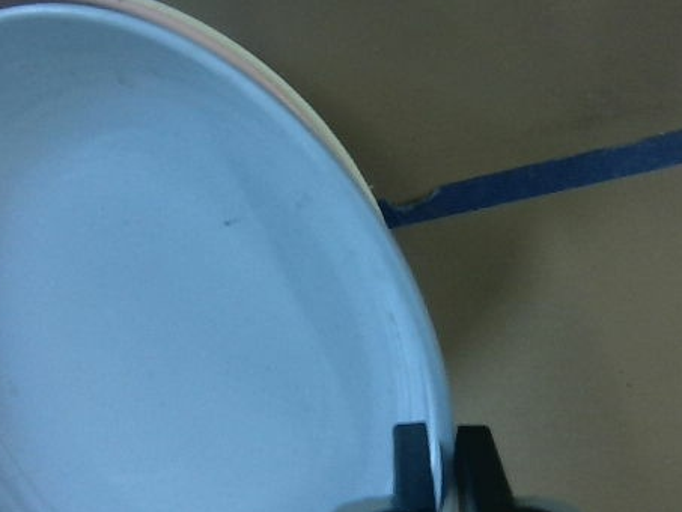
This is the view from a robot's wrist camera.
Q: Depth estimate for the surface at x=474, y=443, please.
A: About 14.1 centimeters
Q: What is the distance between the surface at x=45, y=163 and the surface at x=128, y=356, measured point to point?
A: About 6.3 centimeters
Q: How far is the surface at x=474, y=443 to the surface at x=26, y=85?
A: About 14.2 centimeters
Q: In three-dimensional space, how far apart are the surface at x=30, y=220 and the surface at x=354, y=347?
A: About 10.3 centimeters
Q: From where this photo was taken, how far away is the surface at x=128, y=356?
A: About 22.2 centimeters
